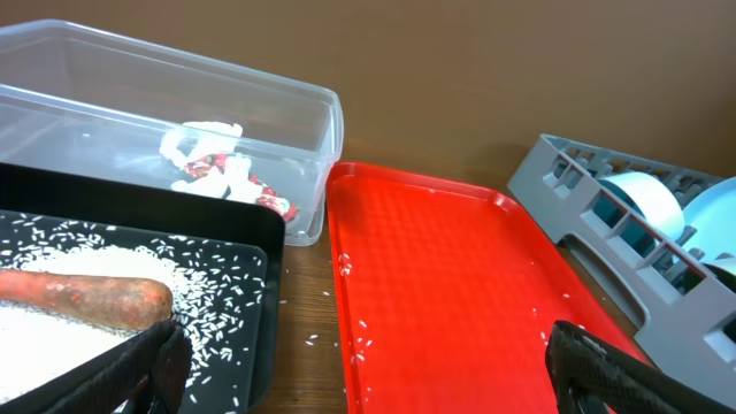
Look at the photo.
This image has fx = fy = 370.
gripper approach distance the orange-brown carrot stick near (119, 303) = 109 millimetres
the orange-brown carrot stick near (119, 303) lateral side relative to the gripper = left
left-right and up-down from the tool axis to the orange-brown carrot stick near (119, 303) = 154 millimetres left / 82 millimetres down
